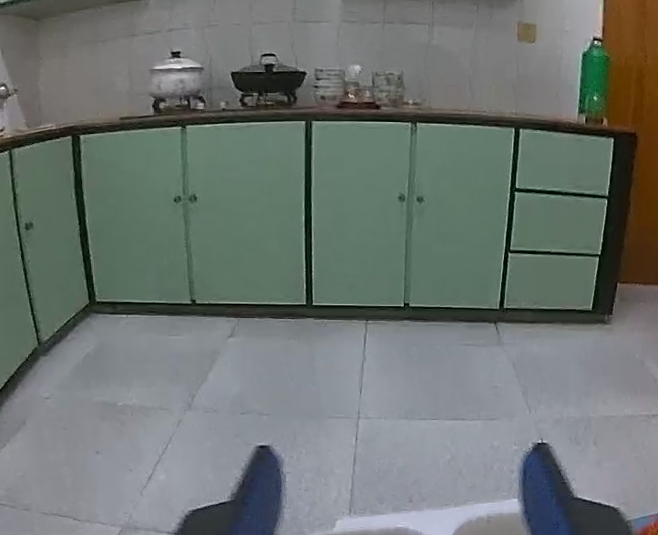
The camera sees point (502, 187) at a depth of 1.90 meters.
In terms of distance to the camera, between point (22, 436) and point (145, 313) the larger belongs to point (145, 313).
Point (167, 210) appears at a camera distance of 2.06 meters.
The distance separating point (471, 80) and point (345, 104) is roughly 0.66 meters.
distance from point (22, 436) to point (502, 187) is roughly 1.75 meters
In this image, the depth of point (97, 33) is roughly 2.36 meters.
